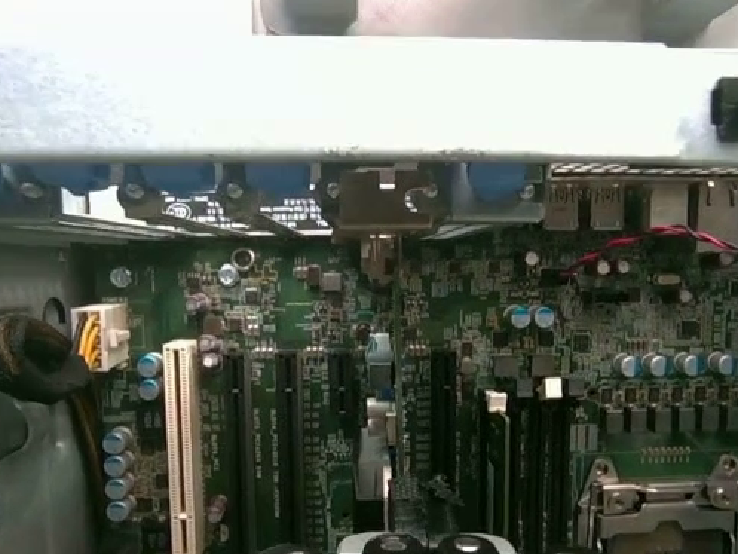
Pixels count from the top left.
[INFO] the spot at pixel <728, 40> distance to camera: 25.1 centimetres
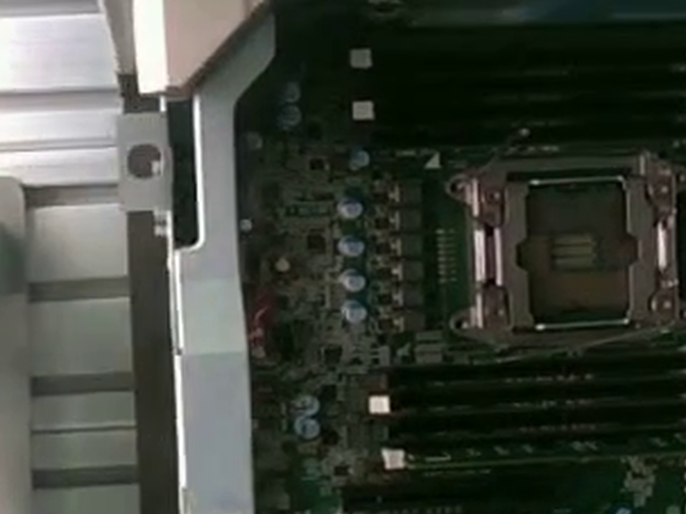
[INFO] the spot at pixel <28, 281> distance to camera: 36.0 centimetres
